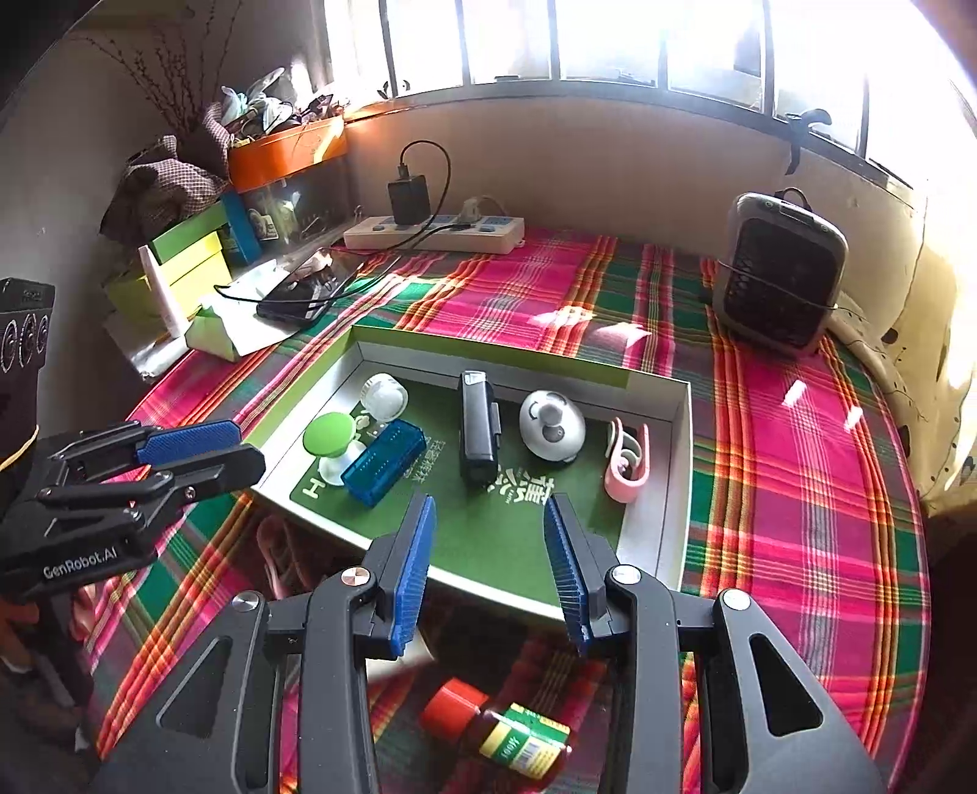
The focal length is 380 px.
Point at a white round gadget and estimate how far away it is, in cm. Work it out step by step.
Position in the image: (551, 422)
Opposite edges: (519, 426), (585, 426)
Apparent size = 585 - 519 = 66 px
Real size ~ 3.9 cm
Distance from the camera = focal length * real size / apparent size = 380 * 3.9 / 66 = 22.5 cm
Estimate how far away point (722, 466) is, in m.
0.197
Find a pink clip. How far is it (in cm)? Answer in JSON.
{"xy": [622, 489], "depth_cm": 18.1}
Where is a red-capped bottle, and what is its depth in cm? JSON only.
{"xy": [510, 726], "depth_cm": 10.0}
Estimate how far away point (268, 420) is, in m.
0.210
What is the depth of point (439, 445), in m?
0.227
